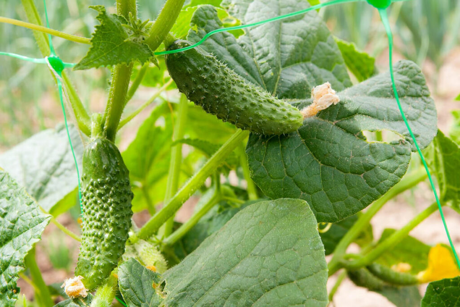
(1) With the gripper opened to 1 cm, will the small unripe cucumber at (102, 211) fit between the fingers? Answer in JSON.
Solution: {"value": false}
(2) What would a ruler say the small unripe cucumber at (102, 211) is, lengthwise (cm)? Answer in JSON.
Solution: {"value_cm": 8.7}
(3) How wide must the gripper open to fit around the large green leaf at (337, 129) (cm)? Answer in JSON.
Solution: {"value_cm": 15.4}
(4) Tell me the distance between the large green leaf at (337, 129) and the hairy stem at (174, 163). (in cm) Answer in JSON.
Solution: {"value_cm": 15.8}
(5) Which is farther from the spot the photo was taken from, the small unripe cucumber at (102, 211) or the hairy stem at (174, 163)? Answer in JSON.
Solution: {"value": "hairy stem"}
